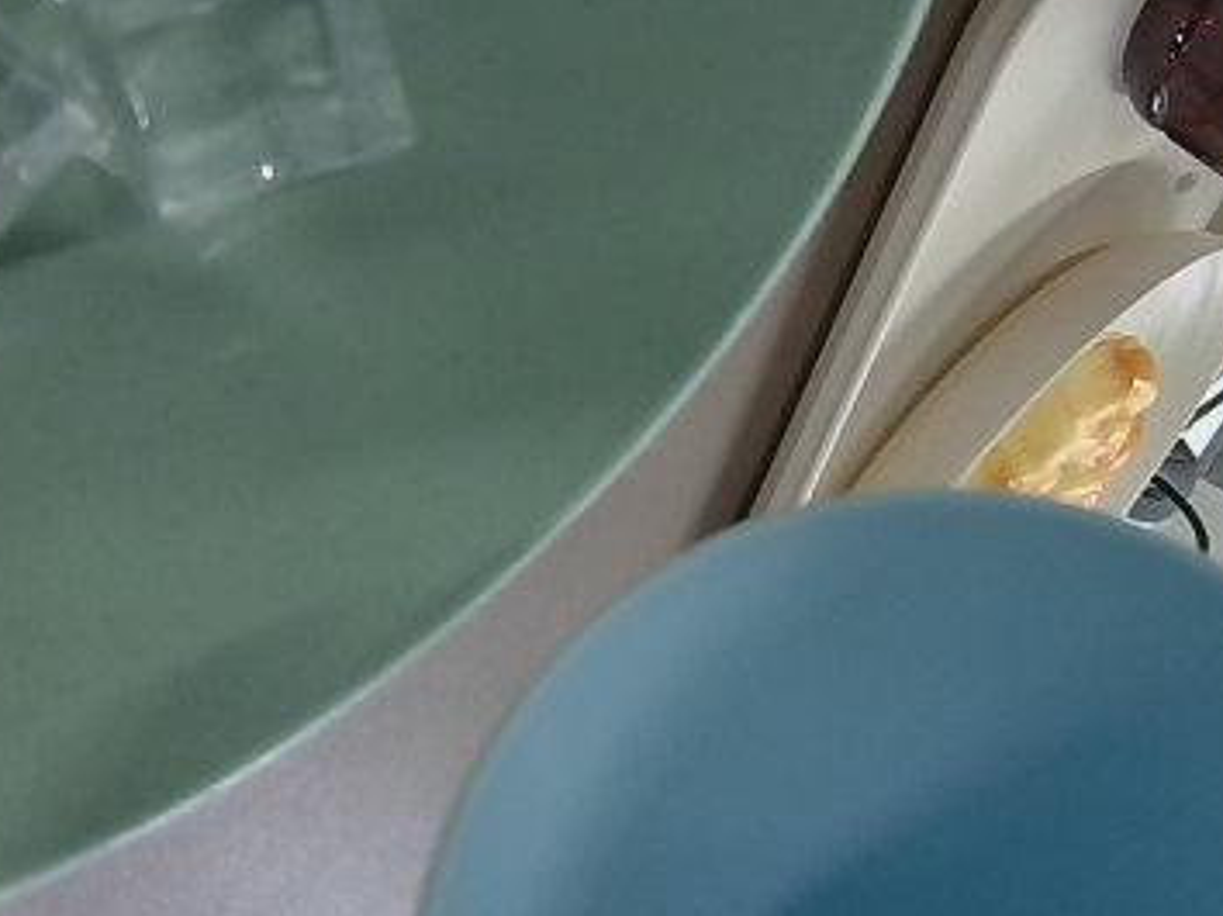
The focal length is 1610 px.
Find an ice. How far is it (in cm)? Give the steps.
Position in the image: (236, 43)
Edges: (105, 87), (370, 7)
Span in pixels = √((370 - 105)² + (87 - 7)²) = 277 px
True span ≈ 2.6 cm
Depth = focal length × true span / span in pixels = 1610 × 2.6 / 277 = 15.1 cm
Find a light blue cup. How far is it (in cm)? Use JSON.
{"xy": [937, 820], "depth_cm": 15.9}
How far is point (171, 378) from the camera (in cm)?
15.4
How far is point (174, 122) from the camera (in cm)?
15.4
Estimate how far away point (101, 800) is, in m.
0.134
